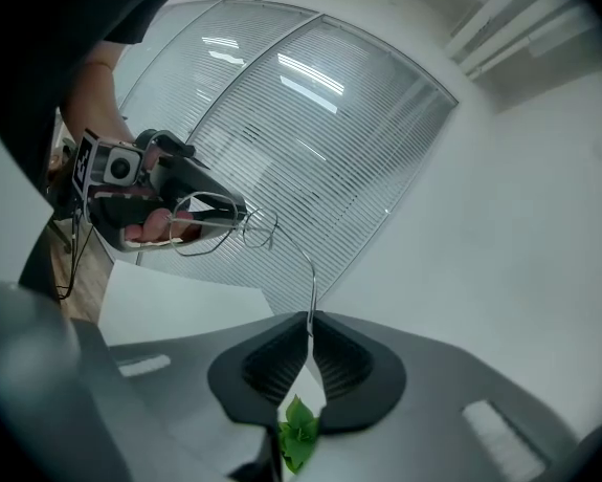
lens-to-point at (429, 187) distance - 22.2 in
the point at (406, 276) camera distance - 24.2 in
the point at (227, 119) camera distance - 24.2 in
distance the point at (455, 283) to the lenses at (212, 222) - 27.8 in
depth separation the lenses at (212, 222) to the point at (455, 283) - 10.8 in
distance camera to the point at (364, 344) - 2.4 in
